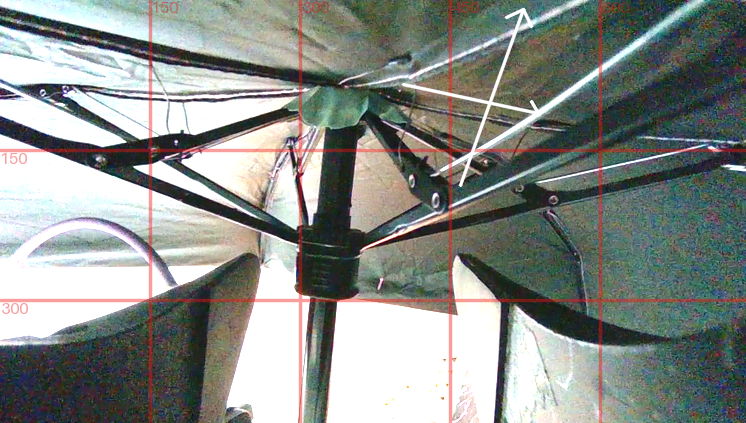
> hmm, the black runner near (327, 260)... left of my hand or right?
left
